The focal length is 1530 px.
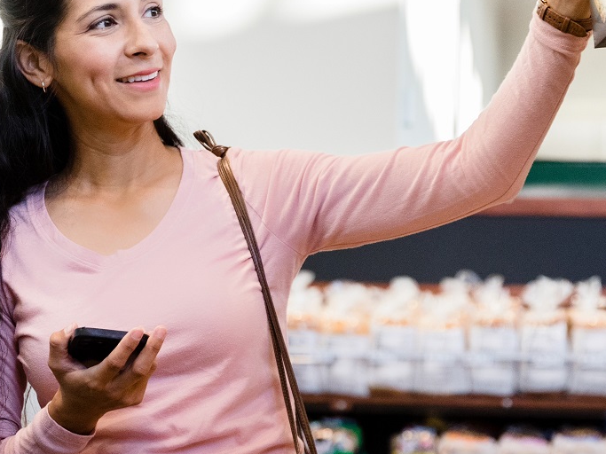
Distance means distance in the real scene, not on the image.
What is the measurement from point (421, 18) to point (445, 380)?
1.81m

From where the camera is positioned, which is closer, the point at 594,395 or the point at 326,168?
the point at 326,168

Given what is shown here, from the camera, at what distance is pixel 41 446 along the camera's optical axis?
1.71 meters

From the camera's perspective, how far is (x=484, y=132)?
1797 mm

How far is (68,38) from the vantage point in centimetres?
198

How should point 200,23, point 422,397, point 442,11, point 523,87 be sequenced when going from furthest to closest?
point 442,11 > point 200,23 > point 422,397 > point 523,87

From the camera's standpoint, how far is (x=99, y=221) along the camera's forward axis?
1.93m

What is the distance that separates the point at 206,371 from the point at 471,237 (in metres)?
3.25

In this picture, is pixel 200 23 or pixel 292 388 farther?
pixel 200 23

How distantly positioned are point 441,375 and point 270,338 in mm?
2871

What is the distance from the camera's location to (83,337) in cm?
157

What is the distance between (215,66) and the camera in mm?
5405

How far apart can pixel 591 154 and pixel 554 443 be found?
951 centimetres

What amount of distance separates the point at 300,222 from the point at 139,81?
0.88 feet

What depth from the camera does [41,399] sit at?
6.27 ft

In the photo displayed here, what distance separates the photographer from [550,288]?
4792mm

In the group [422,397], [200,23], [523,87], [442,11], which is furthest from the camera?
[442,11]

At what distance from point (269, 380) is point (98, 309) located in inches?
8.6

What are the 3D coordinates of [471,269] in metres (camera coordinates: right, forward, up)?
(0.53, 4.96, -0.13)

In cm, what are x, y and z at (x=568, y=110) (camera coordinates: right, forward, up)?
(227, 1375, 101)

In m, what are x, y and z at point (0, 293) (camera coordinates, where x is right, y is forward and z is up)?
(-0.38, 1.90, -0.08)

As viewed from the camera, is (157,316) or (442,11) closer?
(157,316)

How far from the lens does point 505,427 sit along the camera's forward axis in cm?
493
